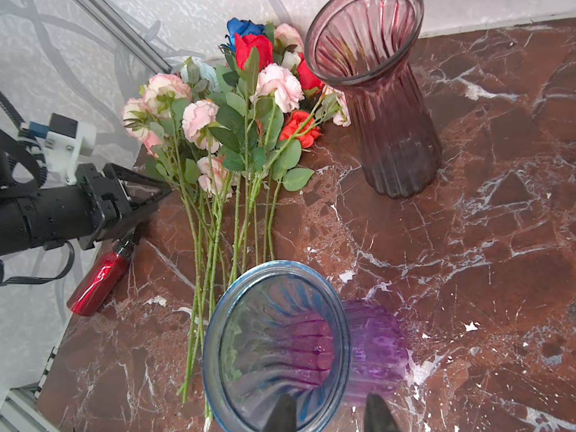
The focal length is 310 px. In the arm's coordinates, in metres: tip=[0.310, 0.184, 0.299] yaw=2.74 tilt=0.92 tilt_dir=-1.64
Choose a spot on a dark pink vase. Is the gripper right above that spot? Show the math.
Dark pink vase: at (363, 33)
Going straight down, the gripper lands at: (428, 376)
Offset right in the image ≈ 0.000 m
Offset up in the image ≈ 0.273 m
Image right, in the arm's axes = (cos(yaw), sin(yaw)) = (cos(2.74), sin(2.74)) = (-0.920, 0.391)
Image up, in the arm's axes = (-sin(yaw), cos(yaw)) = (-0.391, -0.920)
Move = offset right * image right + offset up * image up = 0.000 * (-0.920, 0.391) + 0.273 * (-0.391, -0.920) = (-0.107, -0.251) m
New position = tip + move = (0.310, 0.184) + (-0.107, -0.251) = (0.203, -0.067) m
Length of the move = sqrt((-0.107)^2 + (-0.251)^2) = 0.273 m
Lined up (within 0.02 m)? 0.273 >= 0.02, so no
